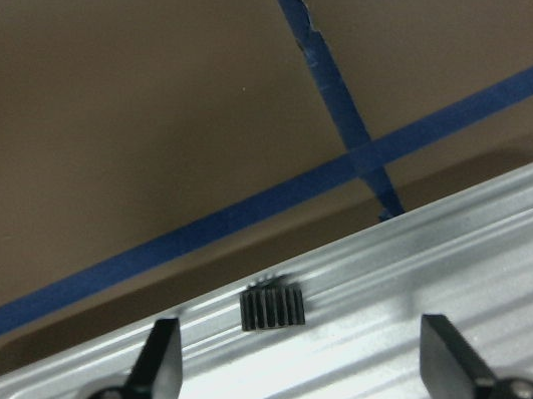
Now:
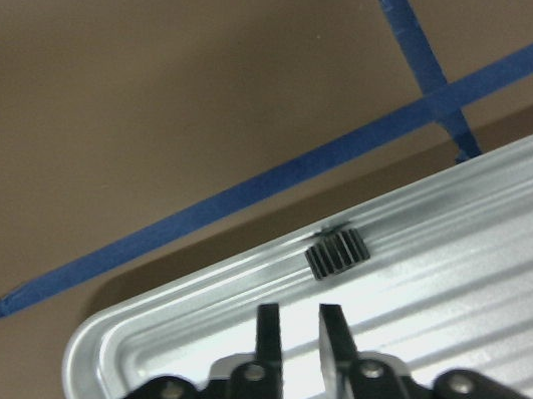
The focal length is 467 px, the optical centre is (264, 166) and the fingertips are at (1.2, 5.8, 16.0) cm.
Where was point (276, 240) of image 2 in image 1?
[202, 296]
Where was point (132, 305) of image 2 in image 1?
[30, 373]
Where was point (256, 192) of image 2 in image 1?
[174, 247]
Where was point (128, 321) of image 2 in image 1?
[26, 391]
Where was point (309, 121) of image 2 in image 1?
[232, 174]
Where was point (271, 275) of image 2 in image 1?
[200, 333]
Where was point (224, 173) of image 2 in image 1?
[142, 226]
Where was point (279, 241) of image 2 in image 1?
[205, 297]
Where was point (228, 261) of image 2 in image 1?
[146, 321]
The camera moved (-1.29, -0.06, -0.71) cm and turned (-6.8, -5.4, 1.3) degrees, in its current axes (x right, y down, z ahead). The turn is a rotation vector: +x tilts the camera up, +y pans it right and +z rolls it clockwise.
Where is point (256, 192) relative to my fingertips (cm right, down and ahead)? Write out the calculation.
In image 1: (174, 247)
Lens distortion: small
Without the rotation = (174, 247) rotated by (6.8, 5.4, -1.3) degrees = (221, 192)
Disparity in x = 221 − 256 = -35 px
Pixels from centre = 221 − 264 = -43 px
Depth = (focal length × move right − pixels from centre × move ahead) / disparity = (467 × (-1.29) − (-43) × (-0.71)) / (-35) = (-602.43 − 30.53) / (-35) = -632.96 / (-35) = 18.1 cm
Right of the camera = (x − centre x) × depth / focal length = (256 − 264) × 18.1 / 467 = -0.3 cm
Down from the camera = (y − centre y) × depth / focal length = (192 − 166) × 18.1 / 467 = 1.0 cm
Offset = (right, down, depth) − fingertips = (-0.3, 1.0, 18.1) − (1.2, 5.8, 16.0) = (-1.5, -4.8, 2.1) cm
Would the fingertips close on that exact spot? no
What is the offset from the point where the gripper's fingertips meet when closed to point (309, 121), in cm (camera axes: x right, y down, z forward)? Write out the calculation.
In image 1: (232, 174)
Lens distortion: small
Without the rotation = (232, 174) rotated by (6.8, 5.4, -1.3) degrees = (276, 119)
Disparity in x = 276 − 309 = -33 px
Pixels from centre = 276 − 264 = 12 px
Depth = (focal length × move right − pixels from centre × move ahead) / disparity = (467 × (-1.29) − 12 × (-0.71)) / (-33) = (-602.43 − (-8.52)) / (-33) = -593.91 / (-33) = 18.0 cm
Right of the camera = (x − centre x) × depth / focal length = (309 − 264) × 18.0 / 467 = 1.7 cm
Down from the camera = (y − centre y) × depth / focal length = (121 − 166) × 18.0 / 467 = -1.7 cm
Offset = (right, down, depth) − fingertips = (1.7, -1.7, 18.0) − (1.2, 5.8, 16.0) = (0.5, -7.5, 2.0) cm
Would the fingertips close on that exact spot? no
